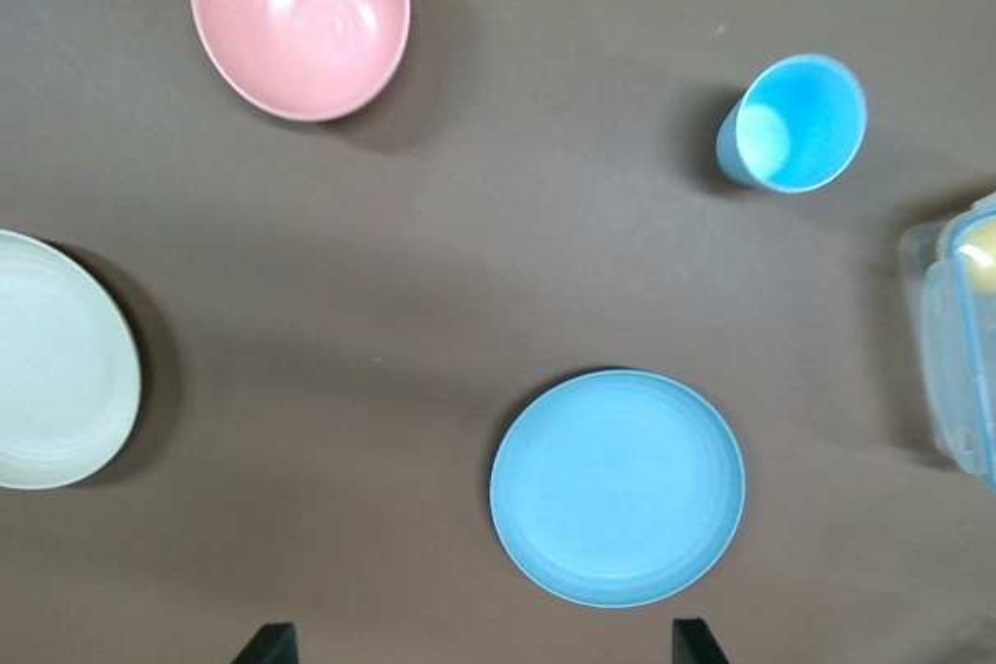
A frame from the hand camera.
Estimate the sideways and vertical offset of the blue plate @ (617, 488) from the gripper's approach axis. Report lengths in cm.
Go 8.4 cm to the right and 5.5 cm down.

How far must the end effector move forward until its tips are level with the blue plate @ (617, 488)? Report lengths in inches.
It's 13.6 in.

